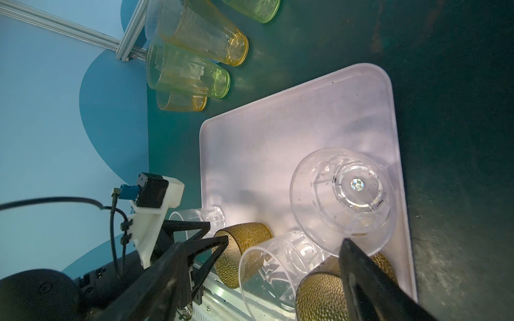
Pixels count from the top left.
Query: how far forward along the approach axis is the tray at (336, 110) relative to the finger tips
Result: Around 16.7cm to go.
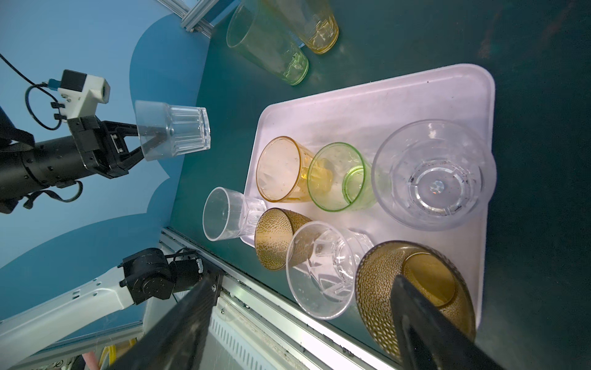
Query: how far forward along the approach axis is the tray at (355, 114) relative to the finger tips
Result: Around 25.8cm to go.
